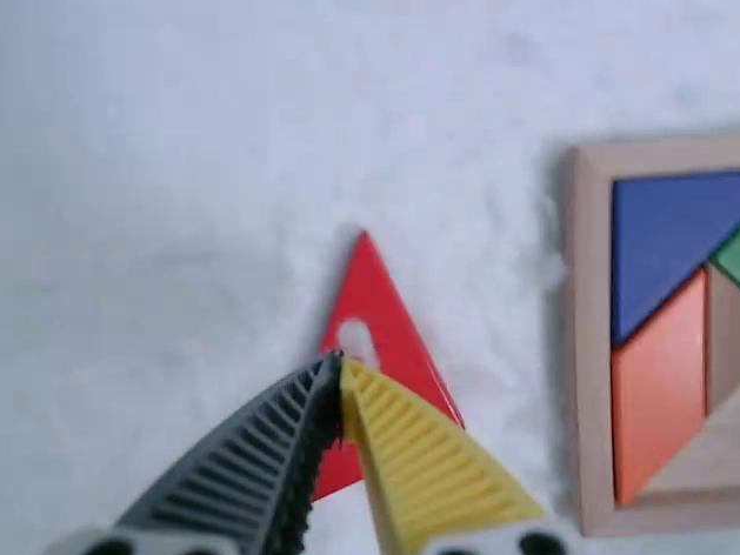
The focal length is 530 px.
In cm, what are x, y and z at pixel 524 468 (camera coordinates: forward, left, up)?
(16.9, -4.9, -6.0)

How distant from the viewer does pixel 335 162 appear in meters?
0.159

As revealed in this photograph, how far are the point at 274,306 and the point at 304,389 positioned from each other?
58mm

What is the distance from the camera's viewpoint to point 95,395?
0.174 meters

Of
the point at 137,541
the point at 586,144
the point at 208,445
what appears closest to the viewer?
the point at 137,541

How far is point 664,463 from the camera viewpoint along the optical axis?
158 millimetres

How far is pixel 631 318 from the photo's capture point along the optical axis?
15.0cm

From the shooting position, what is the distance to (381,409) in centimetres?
10.9

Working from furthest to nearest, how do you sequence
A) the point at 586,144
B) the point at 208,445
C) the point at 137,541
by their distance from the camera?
the point at 586,144, the point at 208,445, the point at 137,541

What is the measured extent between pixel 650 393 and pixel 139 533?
13.8 centimetres

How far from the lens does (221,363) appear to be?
0.557 feet

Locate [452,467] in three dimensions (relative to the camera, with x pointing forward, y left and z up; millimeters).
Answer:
(93, -14, -33)

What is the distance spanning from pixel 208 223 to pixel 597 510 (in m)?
0.148

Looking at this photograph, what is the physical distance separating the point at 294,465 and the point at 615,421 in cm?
10.6

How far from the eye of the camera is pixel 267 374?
0.556ft

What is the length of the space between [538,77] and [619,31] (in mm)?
25

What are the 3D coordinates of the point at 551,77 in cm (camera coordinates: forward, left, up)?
(15.2, -5.2, 5.7)

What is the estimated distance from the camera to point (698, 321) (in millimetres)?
152

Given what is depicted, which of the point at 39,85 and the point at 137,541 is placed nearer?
the point at 137,541

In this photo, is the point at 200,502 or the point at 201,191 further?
the point at 201,191

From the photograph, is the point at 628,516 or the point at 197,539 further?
the point at 628,516

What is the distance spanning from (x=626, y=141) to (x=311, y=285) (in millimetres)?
99

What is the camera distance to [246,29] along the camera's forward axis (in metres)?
0.155
